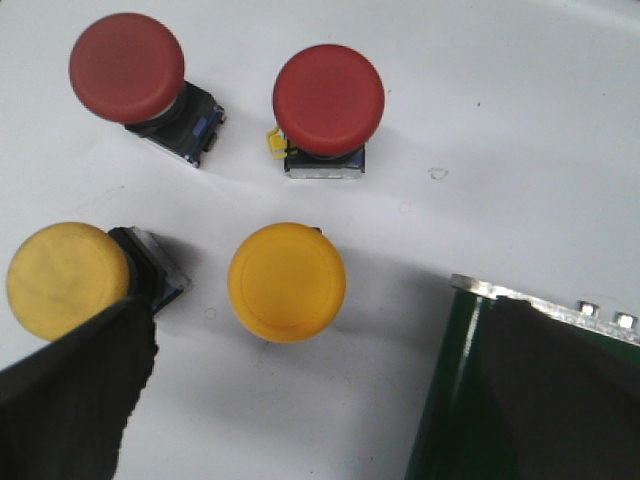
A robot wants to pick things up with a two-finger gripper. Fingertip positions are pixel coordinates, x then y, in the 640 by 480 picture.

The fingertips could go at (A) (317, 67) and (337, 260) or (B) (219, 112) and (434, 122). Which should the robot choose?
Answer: B

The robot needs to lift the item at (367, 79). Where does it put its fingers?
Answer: [[251, 116], [402, 129]]

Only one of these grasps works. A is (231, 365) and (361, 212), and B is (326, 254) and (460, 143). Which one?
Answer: A

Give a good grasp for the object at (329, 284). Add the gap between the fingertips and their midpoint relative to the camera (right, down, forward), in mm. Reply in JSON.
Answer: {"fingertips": [[265, 205], [317, 359]], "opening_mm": 61, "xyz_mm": [-11, 24, 187]}

